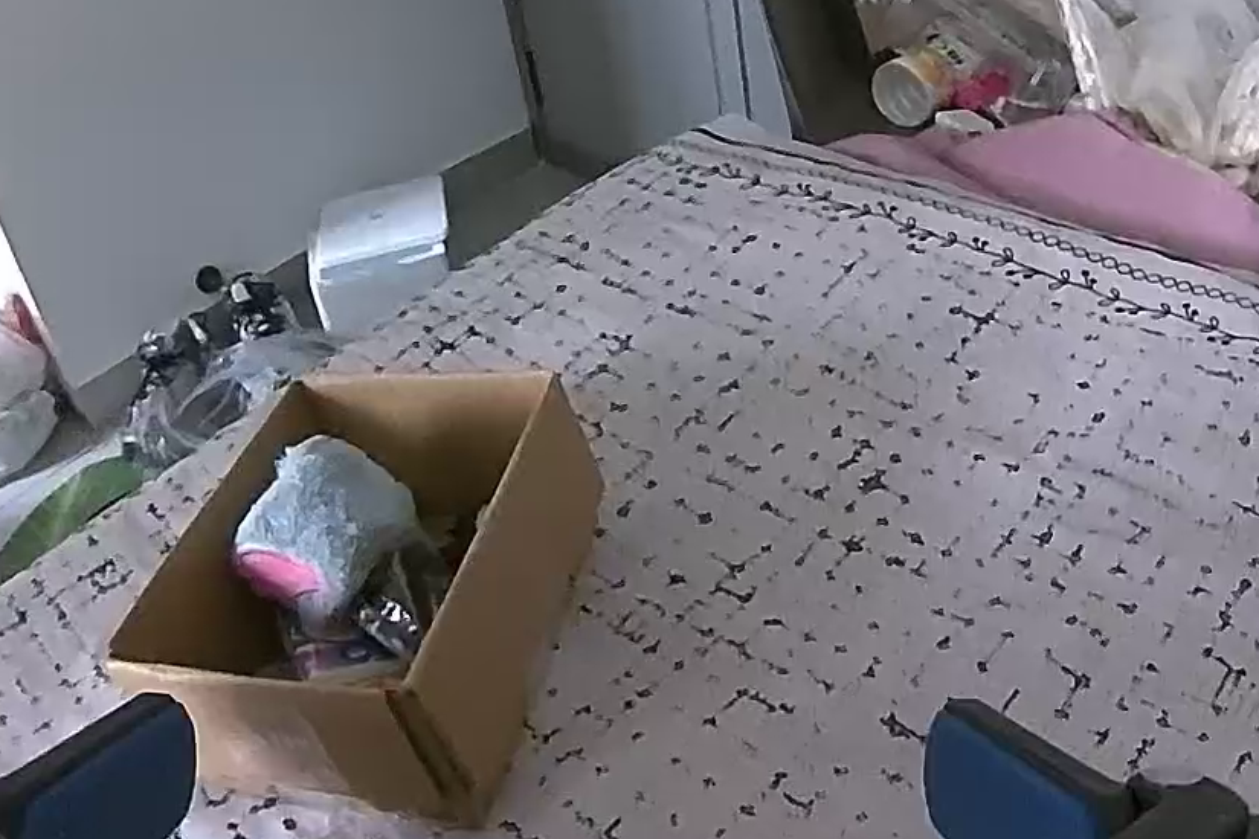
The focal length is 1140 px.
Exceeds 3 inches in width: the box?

yes

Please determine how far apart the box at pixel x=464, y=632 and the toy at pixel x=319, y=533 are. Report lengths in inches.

3.6 inches

